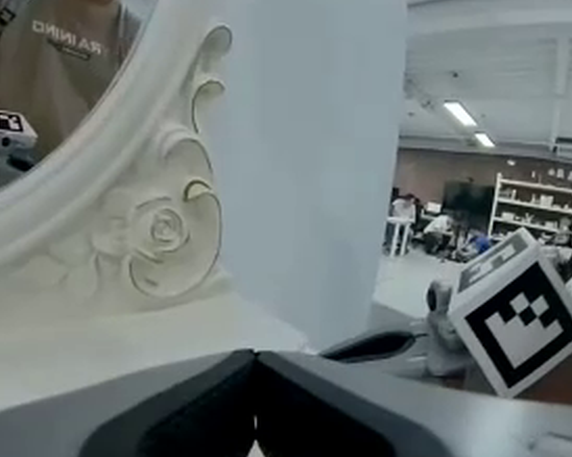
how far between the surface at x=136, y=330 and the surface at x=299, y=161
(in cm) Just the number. 36.5
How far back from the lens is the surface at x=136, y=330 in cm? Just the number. 29.4
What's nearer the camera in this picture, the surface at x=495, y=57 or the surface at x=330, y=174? surface at x=330, y=174
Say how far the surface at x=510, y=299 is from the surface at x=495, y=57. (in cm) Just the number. 402.0
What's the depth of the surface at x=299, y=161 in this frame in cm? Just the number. 52.8
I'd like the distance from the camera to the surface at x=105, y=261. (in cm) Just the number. 28.2
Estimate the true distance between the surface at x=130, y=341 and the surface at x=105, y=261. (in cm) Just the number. 8.2
